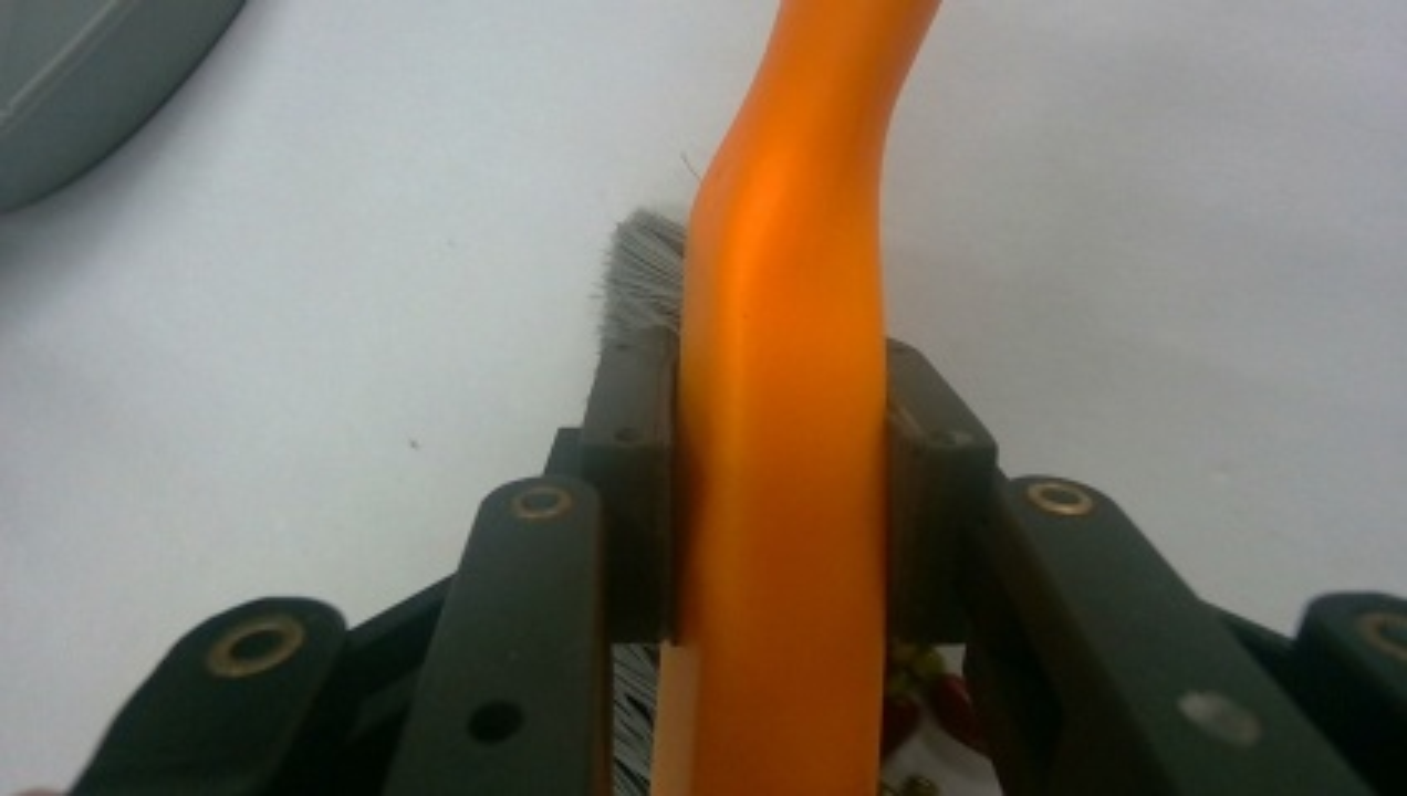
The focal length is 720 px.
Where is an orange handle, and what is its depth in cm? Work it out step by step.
Location: (774, 661)
Edge pixels: (683, 389), (881, 404)
Span in the image = sqrt((881 - 683)**2 + (404 - 389)**2) = 199 px
True span ~ 2.2 cm
Depth = focal length * true span / span in the image = 720 * 2.2 / 199 = 8.0 cm
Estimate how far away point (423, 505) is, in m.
0.149
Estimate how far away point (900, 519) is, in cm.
7.8
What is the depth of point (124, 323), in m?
0.191
